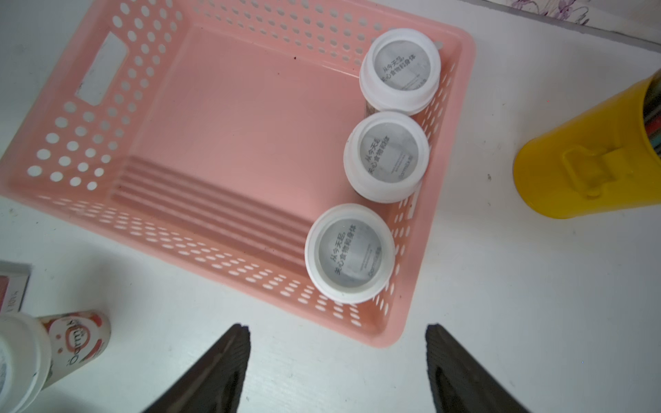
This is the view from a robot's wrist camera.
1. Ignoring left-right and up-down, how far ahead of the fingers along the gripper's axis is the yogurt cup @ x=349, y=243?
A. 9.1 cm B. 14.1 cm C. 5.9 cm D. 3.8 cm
A
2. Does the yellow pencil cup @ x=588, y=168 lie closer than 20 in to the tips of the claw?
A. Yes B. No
A
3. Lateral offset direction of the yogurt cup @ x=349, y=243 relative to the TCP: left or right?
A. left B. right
B
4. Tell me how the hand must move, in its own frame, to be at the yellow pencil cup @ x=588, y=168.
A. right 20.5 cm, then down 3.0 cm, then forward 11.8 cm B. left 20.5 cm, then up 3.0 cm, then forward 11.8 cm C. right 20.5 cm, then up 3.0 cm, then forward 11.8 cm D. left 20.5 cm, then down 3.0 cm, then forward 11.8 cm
C
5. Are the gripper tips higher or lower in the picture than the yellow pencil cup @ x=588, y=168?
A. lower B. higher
A
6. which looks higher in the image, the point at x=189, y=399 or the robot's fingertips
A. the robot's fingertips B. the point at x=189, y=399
A
